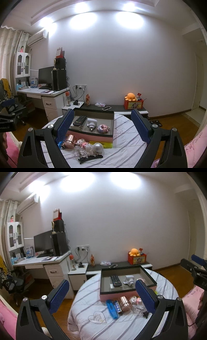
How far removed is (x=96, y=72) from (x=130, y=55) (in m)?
0.715

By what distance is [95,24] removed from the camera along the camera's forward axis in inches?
49.34

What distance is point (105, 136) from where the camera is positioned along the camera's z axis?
0.928 ft

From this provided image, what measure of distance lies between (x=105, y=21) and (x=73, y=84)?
4.870 ft

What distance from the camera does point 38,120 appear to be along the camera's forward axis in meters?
1.317

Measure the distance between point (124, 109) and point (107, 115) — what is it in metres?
0.902

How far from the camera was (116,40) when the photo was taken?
1294 millimetres

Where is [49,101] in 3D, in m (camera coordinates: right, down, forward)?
(-0.816, 0.205, 1.041)

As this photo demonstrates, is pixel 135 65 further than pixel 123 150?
Yes

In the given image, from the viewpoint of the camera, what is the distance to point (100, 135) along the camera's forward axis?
0.939 ft

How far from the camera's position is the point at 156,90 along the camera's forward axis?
1392 mm

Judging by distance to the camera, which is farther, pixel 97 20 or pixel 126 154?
pixel 97 20

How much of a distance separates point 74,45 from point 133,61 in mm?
1194

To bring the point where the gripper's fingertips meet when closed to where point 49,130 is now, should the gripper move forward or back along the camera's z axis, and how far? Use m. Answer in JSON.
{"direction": "back", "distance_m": 0.069}

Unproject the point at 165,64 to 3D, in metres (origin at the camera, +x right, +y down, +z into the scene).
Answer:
(1.379, -0.535, 1.269)

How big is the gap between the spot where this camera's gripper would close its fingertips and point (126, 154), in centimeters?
25.0

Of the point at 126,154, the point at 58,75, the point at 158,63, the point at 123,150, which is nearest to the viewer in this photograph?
the point at 126,154

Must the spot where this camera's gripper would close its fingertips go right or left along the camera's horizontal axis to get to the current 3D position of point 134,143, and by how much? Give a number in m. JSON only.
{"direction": "right", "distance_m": 0.143}

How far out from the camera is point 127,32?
123.7cm

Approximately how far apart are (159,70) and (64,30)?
2281 mm

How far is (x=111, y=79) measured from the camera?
1.434 m

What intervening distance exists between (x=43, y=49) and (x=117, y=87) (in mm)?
2013

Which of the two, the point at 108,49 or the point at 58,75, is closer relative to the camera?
the point at 58,75

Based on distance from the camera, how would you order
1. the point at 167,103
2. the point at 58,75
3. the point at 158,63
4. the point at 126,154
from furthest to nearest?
1. the point at 167,103
2. the point at 158,63
3. the point at 58,75
4. the point at 126,154

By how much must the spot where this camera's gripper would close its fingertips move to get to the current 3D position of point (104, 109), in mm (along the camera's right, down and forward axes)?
(46, 313, 1168)

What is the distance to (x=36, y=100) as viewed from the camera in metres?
1.755

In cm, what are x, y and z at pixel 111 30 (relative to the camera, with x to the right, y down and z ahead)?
(20.1, -113.9, 126.0)
